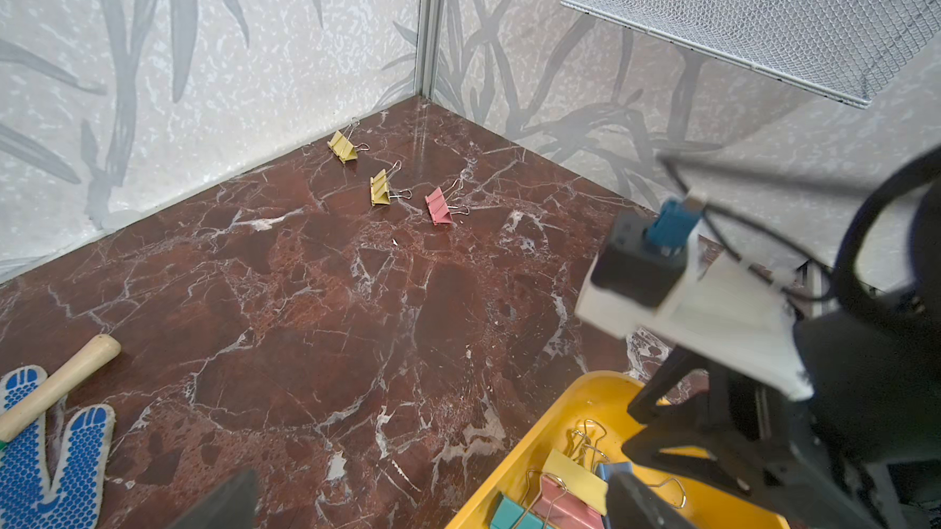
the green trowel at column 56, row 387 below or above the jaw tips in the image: above
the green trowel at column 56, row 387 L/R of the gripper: left
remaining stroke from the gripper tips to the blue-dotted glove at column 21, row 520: 8.6 cm
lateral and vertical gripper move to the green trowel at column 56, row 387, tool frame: 29.4 cm to the left, 10.6 cm down
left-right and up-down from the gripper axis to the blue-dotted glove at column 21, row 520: 27.2 cm to the left, 14.9 cm down
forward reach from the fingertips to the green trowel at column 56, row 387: 15.8 cm
